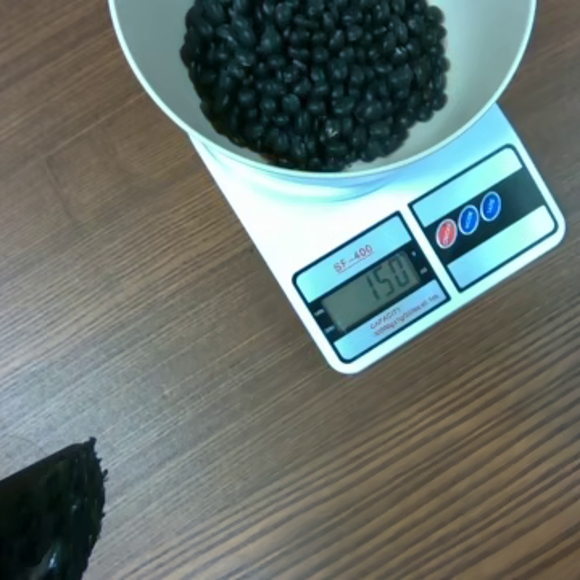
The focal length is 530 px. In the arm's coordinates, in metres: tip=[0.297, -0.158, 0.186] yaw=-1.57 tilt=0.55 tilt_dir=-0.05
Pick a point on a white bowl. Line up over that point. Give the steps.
White bowl: pixel (487, 23)
Spot straight below the gripper: (345, 385)
Error right in the image ≈ 0.063 m
Error up in the image ≈ 0.170 m
Image right, in the arm's axes = (cos(yaw), sin(yaw)) = (cos(-1.57), sin(-1.57)) = (0.001, -1.000)
Image up, in the arm's axes = (-sin(yaw), cos(yaw)) = (1.000, 0.001)
Move = error right · image right + error up · image up = 0.063 · (0.001, -1.000) + 0.170 · (1.000, 0.001) = (0.170, -0.063) m
New position = tip + move = (0.297, -0.158) + (0.170, -0.063) = (0.467, -0.221) m
Length of the move = √(0.170² + (-0.063)²) = 0.181 m
Lined up before moving (within 0.02 m)? 0.181 ≥ 0.02, so no
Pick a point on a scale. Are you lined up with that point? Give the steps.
Scale: pixel (385, 256)
Spot straight below the gripper: (345, 385)
Error right in the image ≈ 0.021 m
Error up in the image ≈ 0.070 m
Image right, in the arm's axes = (cos(yaw), sin(yaw)) = (cos(-1.57), sin(-1.57)) = (0.001, -1.000)
Image up, in the arm's axes = (-sin(yaw), cos(yaw)) = (1.000, 0.001)
Move = error right · image right + error up · image up = 0.021 · (0.001, -1.000) + 0.070 · (1.000, 0.001) = (0.070, -0.021) m
New position = tip + move = (0.297, -0.158) + (0.070, -0.021) = (0.367, -0.179) m
Length of the move = √(0.070² + (-0.021)²) = 0.073 m
Lined up (within 0.02 m)? 0.073 ≥ 0.02, so no
